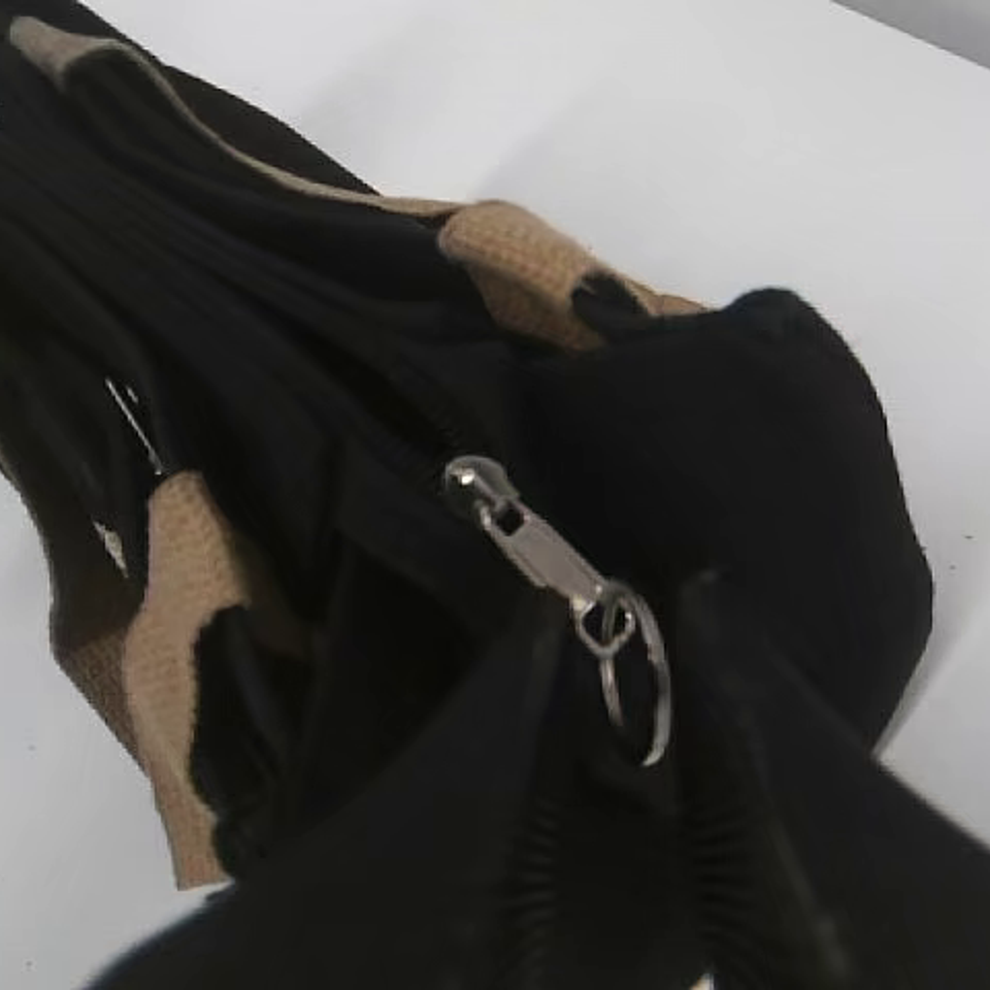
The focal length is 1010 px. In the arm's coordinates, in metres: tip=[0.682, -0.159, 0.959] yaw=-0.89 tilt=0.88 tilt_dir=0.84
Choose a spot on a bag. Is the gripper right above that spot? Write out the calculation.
Bag: at (473, 762)
Going straight down, the gripper lands at: (740, 820)
Gap right in the picture ~ -0.006 m
Gap up in the picture ~ -0.016 m (as if seen from straight overhead; perspective puts the point's pixel above the landing spot)
Picture right, in the arm's axes = (cos(yaw), sin(yaw)) = (cos(-0.89), sin(-0.89)) = (0.629, -0.777)
Picture up, in the arm's axes = (-sin(yaw), cos(yaw)) = (0.777, 0.629)
Move = gap right * picture right + gap up * picture up = -0.006 * (0.629, -0.777) + (-0.016) * (0.777, 0.629) = (-0.016, -0.005) m
Goal = tip + move = (0.682, -0.159) + (-0.016, -0.005) = (0.666, -0.164) m
Distance to move = sqrt((-0.016)**2 + (-0.005)**2) = 0.017 m
Lined up (within 0.02 m)? 0.017 < 0.02, so yes
